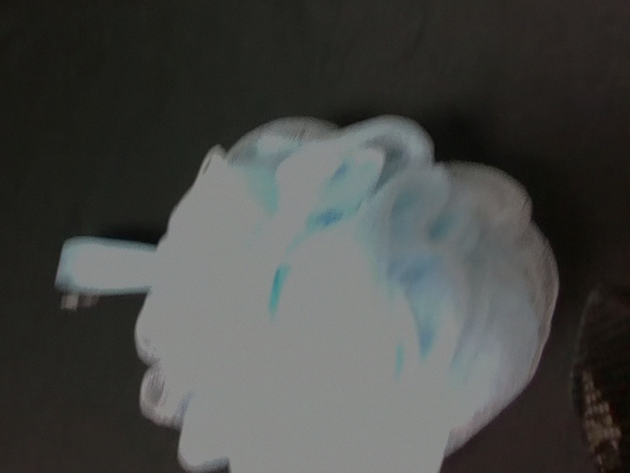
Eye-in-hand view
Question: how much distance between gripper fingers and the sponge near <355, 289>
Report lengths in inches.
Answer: 5.2 inches

